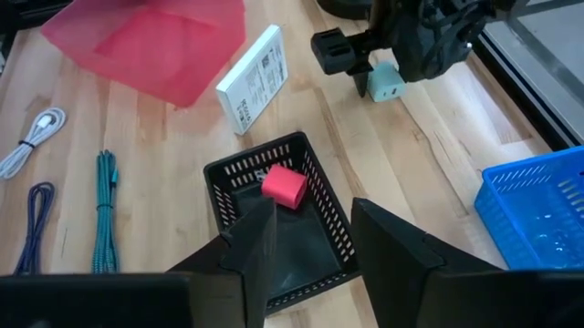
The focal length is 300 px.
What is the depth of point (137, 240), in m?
0.34
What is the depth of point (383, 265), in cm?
8.2
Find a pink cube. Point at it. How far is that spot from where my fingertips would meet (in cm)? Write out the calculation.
Where the fingertips would meet: pixel (319, 212), depth ≈ 10.9 cm
Pink cube: pixel (285, 186), depth ≈ 31.7 cm
Ahead = object depth - fingertip depth = 31.7 - 10.9 = 20.8 cm
Right of the fingertips ≈ -1.6 cm
Down from the fingertips ≈ 0.7 cm
Total distance = sqrt(ahead^2 + right^2 + down^2) = sqrt(20.8^2 + (-1.6)^2 + 0.7^2) = 20.9 cm
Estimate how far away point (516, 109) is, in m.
0.38
